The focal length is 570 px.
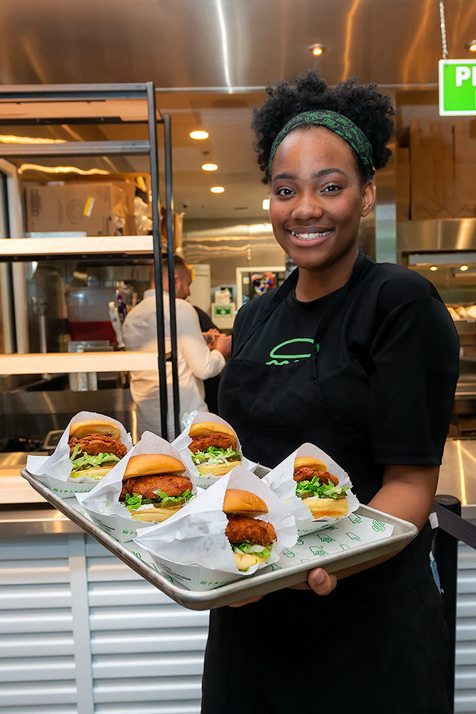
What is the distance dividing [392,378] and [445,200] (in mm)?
4478

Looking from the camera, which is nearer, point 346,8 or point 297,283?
point 297,283

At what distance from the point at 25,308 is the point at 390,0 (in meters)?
3.51

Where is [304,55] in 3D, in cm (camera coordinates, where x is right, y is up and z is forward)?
(42, 190, 361)

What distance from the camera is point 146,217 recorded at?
3.32 meters

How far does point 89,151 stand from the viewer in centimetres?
243

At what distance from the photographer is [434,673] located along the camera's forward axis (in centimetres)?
124

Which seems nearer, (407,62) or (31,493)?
(31,493)

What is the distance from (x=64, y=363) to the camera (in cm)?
220

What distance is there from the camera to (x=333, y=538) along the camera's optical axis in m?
1.11

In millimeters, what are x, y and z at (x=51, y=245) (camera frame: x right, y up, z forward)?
(-717, 427, 2205)

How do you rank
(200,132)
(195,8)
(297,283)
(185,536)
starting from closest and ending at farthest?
(185,536)
(297,283)
(195,8)
(200,132)

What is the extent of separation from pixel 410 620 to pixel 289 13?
10.1 feet

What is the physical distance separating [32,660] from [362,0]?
340cm

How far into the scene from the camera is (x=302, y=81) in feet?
4.50

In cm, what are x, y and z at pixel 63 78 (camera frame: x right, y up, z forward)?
(-120, 191, 394)

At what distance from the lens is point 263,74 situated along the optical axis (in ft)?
13.0

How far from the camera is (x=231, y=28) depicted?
3.25 meters

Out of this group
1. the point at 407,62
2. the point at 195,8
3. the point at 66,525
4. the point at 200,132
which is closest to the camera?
the point at 66,525

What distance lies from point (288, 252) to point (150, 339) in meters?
2.51

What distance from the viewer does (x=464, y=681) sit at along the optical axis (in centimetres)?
200

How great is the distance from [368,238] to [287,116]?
355cm

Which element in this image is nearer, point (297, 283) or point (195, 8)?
point (297, 283)
